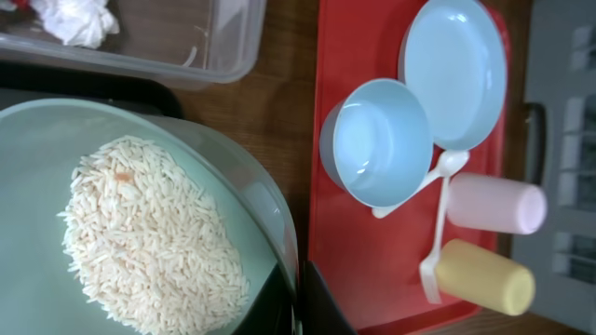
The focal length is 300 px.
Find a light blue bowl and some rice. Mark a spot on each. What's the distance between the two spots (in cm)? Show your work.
Light blue bowl: at (375, 143), depth ≈ 32.3 cm
Rice: at (155, 265), depth ≈ 11.1 cm
Gap across the image ≈ 14.8 cm
Depth gap = 32.3 - 11.1 = 21.2 cm
Straight-line distance = √(gap across the image² + depth gap²) = √(14.8² + 21.2²) = 25.9 cm
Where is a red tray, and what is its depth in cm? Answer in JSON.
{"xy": [367, 250], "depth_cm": 33.5}
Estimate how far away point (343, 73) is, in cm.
30.3
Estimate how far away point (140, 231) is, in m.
0.108
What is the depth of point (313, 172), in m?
0.296
